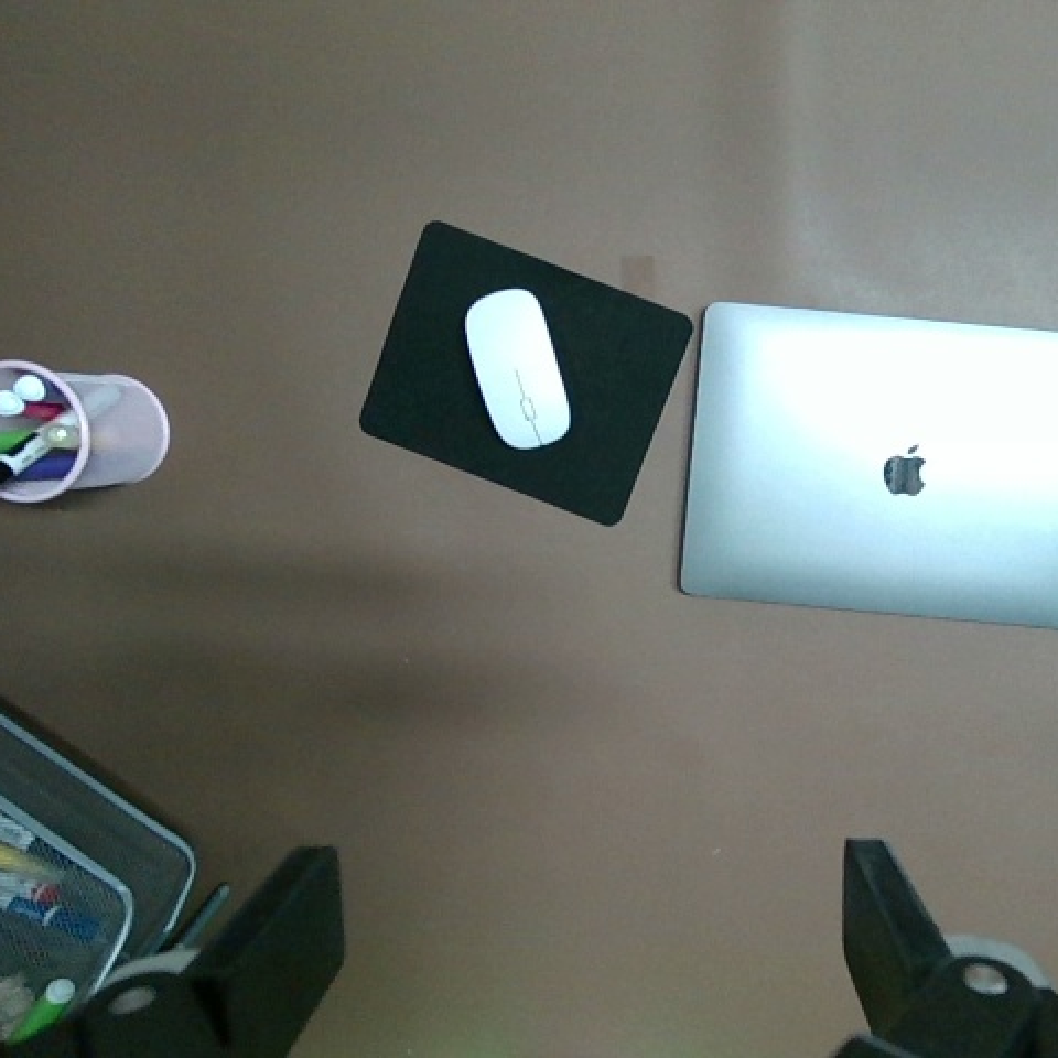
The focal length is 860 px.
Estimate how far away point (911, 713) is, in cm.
64.2
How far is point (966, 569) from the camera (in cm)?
61.9
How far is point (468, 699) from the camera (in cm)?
65.5
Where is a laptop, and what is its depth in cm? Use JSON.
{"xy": [891, 463], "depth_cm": 61.1}
